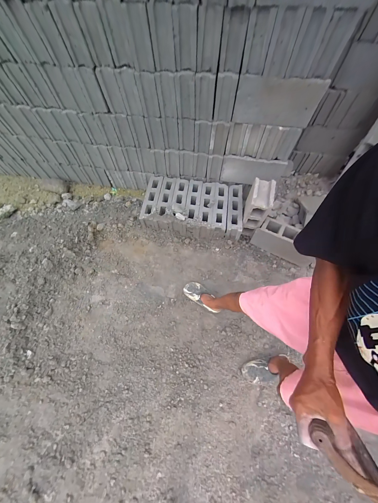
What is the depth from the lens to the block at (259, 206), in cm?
129.5
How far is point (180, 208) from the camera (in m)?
1.351
